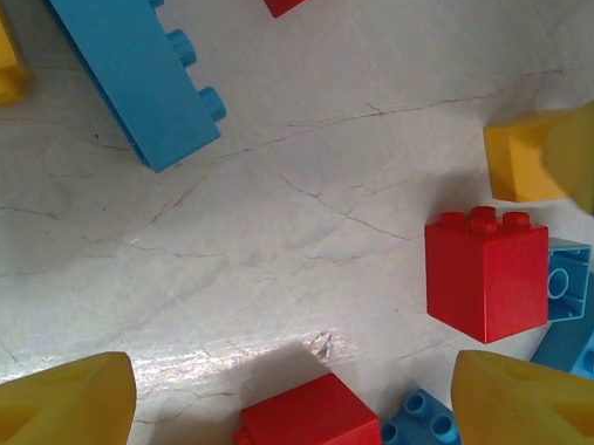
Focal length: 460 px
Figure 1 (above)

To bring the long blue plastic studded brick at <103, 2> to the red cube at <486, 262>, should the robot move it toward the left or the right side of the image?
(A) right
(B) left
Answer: (A)
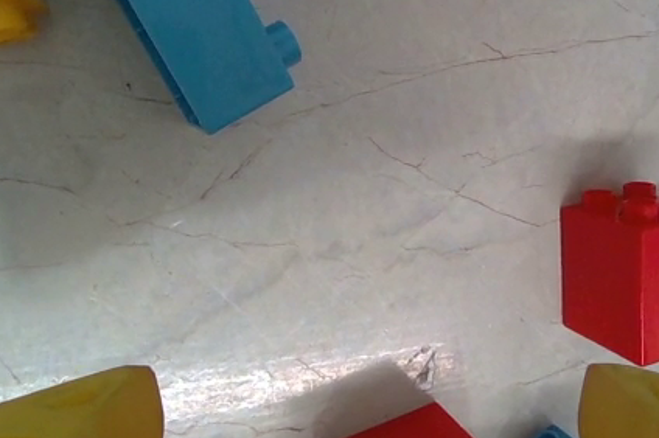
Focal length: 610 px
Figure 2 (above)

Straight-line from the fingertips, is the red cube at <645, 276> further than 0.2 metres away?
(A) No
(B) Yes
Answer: (A)
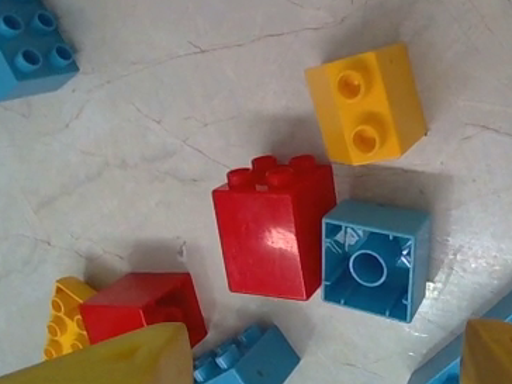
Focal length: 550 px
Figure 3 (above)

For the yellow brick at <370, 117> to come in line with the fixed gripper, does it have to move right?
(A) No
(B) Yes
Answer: (A)
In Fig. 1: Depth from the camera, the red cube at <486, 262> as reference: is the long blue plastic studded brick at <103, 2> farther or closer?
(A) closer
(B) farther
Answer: (A)
